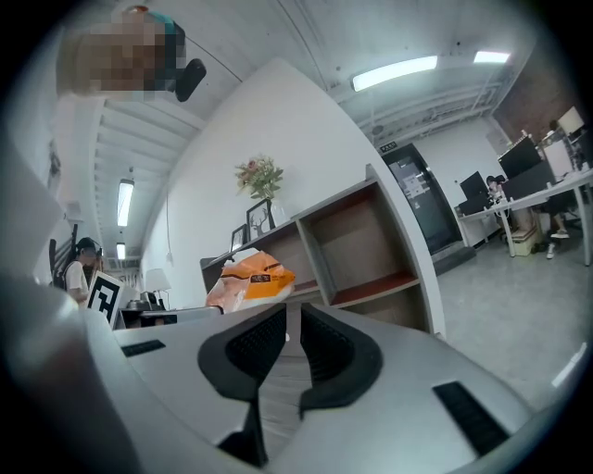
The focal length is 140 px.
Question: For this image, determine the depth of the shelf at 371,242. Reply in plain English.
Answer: The z-distance from the camera to the shelf at 371,242 is 0.443m.

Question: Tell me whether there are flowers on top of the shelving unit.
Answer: Yes, there are.

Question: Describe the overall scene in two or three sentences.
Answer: A fisheye view shows an office-like room with white walls and long ceiling lights, with black gripper jaws in the foreground. An orange and white bag lies in front of a grey shelving unit topped with flowers and picture frames. People are visible in the background, and desks with monitors stand on the right.

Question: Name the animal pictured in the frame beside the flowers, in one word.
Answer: Deer

